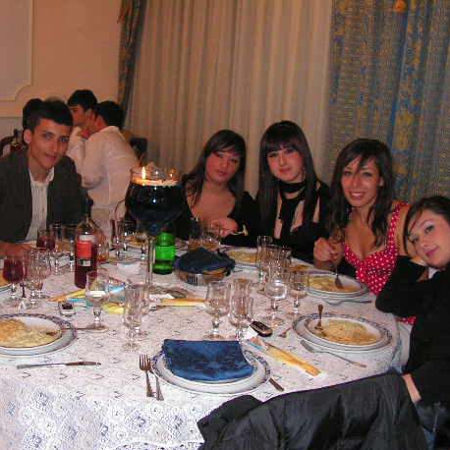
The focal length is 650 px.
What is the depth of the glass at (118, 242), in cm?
251.5
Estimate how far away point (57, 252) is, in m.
2.29
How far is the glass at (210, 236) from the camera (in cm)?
248.0
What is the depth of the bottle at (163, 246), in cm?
236.9
